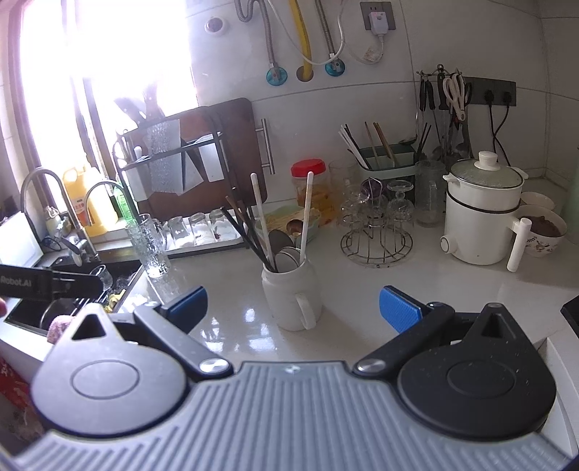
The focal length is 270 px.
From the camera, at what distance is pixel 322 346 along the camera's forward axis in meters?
0.393

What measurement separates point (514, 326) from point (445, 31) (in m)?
0.852

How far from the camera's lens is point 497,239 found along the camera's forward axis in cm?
41.0

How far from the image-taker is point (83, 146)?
2.681 ft

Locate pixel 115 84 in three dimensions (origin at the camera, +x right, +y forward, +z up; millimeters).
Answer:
(-580, 644, 451)

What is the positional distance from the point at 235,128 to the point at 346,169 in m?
0.315

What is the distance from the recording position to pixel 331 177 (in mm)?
706

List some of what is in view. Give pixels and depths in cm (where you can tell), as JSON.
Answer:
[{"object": "wire glass stand", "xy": [376, 221]}, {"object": "white mug", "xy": [290, 293], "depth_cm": 38.9}, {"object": "white pot", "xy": [482, 210], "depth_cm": 40.3}, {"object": "green utensil caddy", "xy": [385, 159], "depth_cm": 66.6}]

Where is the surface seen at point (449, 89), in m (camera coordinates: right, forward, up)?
(0.385, 0.518, 0.330)

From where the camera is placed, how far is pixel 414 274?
1.623ft

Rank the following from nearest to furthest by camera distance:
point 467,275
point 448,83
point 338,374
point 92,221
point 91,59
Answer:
point 338,374 < point 467,275 < point 448,83 < point 91,59 < point 92,221

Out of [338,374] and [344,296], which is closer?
[338,374]

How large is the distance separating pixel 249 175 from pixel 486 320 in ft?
2.248

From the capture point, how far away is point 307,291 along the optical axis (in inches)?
15.59

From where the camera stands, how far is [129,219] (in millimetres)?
892

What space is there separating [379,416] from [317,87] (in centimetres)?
73.5

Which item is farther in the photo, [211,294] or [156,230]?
[156,230]

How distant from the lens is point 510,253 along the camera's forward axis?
449 millimetres
